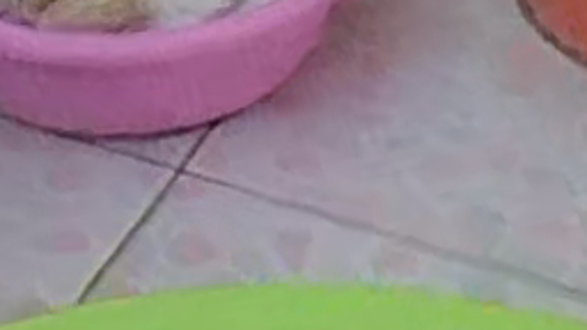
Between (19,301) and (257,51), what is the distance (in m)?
0.207

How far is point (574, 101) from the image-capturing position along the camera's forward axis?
881mm

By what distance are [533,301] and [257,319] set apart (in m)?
0.352

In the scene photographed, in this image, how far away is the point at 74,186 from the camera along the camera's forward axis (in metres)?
0.786

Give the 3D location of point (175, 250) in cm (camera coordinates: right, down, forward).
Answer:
(-6.8, 4.9, 76.1)

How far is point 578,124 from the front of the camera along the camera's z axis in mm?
859

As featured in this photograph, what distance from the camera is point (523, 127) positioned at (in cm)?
85.2

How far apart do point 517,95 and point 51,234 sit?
1.065 ft

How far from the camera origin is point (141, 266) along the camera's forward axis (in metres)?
0.754

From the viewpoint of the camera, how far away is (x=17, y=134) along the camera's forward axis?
2.655ft

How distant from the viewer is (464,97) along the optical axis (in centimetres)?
87.1

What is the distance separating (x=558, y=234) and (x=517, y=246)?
29 millimetres

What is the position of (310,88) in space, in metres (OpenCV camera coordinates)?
(0.011, -0.049, 0.842)

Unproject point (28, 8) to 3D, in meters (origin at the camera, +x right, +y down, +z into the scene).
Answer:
(-0.149, -0.088, 0.738)

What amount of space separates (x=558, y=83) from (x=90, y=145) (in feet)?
1.039

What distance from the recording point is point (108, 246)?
76.1 cm

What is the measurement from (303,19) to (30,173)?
18.8 centimetres

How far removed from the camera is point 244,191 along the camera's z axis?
0.787 m
